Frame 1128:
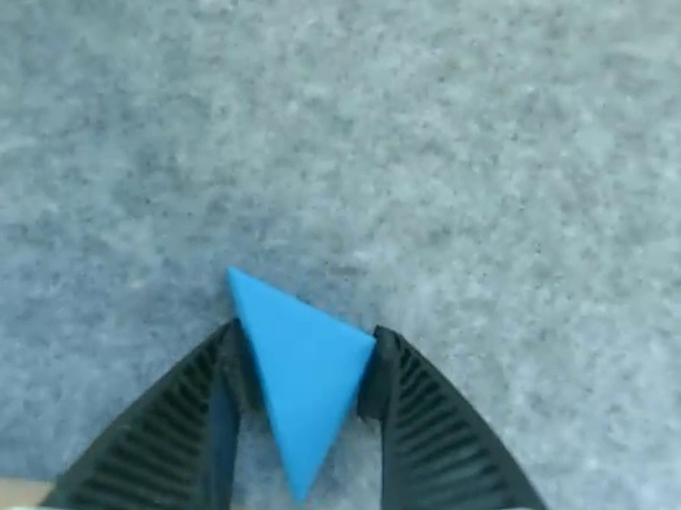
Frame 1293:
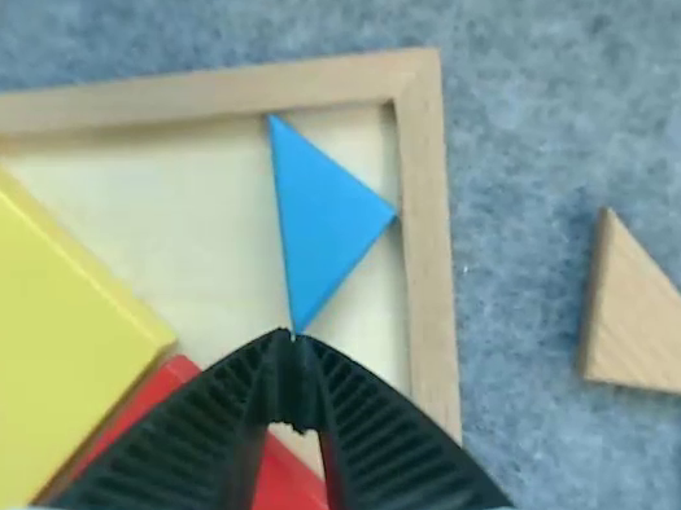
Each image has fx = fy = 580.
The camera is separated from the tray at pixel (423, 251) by 12.4 cm.
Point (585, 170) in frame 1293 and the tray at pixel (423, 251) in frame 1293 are 3.8 cm apart.
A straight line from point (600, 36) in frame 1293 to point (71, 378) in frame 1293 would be 13.5 cm long.
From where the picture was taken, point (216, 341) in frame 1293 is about 13.3 cm away.
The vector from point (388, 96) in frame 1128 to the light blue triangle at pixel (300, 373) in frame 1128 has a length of 6.5 cm.
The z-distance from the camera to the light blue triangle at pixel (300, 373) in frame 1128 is 10.9 cm.
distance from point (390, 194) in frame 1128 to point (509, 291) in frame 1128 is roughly 3.3 cm
